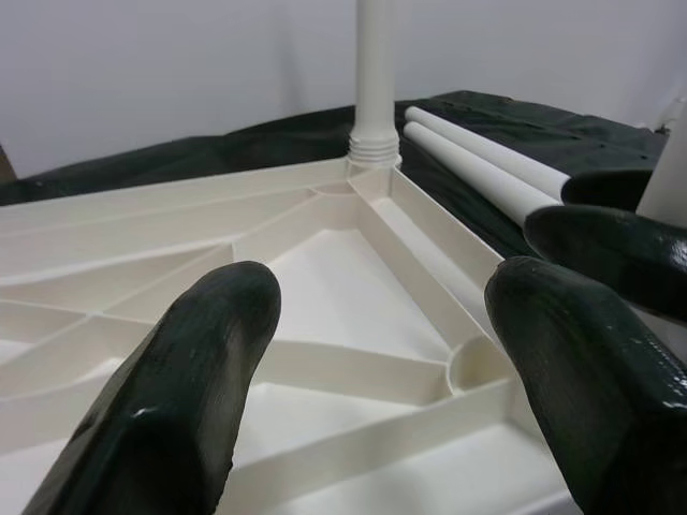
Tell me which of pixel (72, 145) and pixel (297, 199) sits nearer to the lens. pixel (297, 199)
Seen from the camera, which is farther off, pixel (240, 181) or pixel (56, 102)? pixel (56, 102)
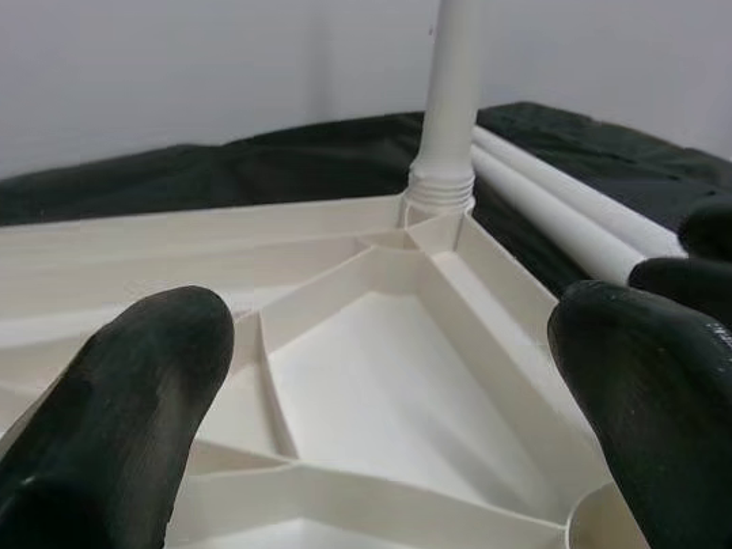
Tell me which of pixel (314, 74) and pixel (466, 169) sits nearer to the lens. pixel (466, 169)
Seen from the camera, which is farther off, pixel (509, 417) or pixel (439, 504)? pixel (509, 417)
